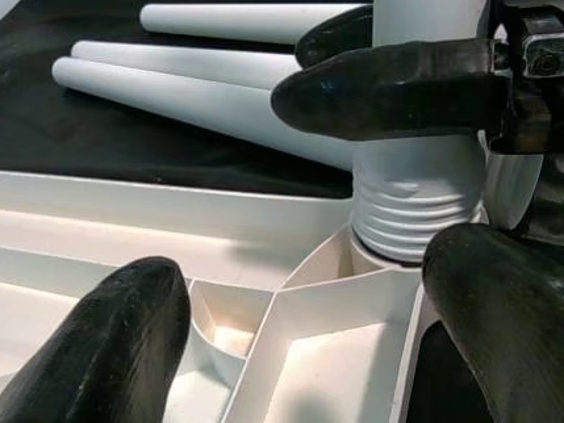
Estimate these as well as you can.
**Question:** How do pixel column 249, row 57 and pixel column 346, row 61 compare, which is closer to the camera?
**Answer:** pixel column 346, row 61

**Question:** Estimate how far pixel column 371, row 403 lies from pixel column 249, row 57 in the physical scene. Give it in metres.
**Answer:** 0.247

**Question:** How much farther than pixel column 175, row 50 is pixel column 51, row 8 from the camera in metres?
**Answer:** 0.160

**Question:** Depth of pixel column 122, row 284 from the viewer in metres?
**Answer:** 0.084

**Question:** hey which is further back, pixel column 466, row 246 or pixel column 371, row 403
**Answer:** pixel column 371, row 403

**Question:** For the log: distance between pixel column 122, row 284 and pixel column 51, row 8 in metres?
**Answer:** 0.562

